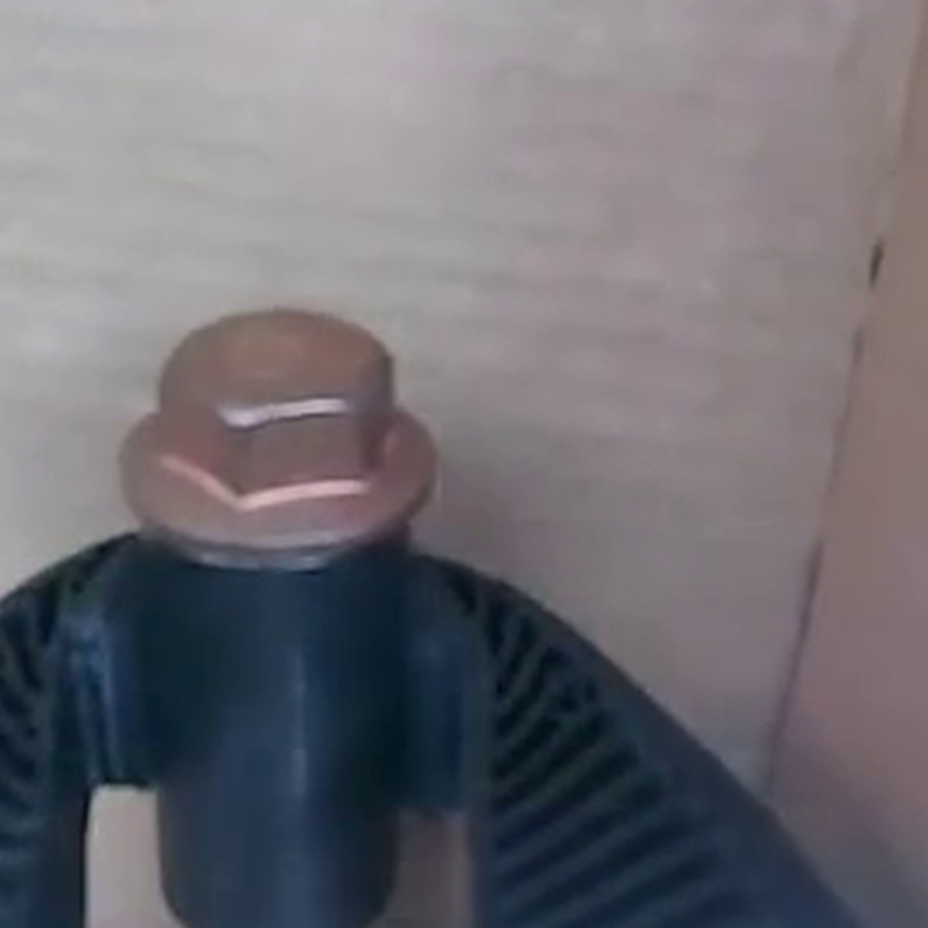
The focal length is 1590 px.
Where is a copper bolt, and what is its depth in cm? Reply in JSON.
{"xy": [274, 446], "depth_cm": 10.4}
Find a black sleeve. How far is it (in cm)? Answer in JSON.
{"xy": [274, 775], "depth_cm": 11.0}
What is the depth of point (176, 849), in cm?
11.5
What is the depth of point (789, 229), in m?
0.129
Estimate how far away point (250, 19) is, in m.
0.128
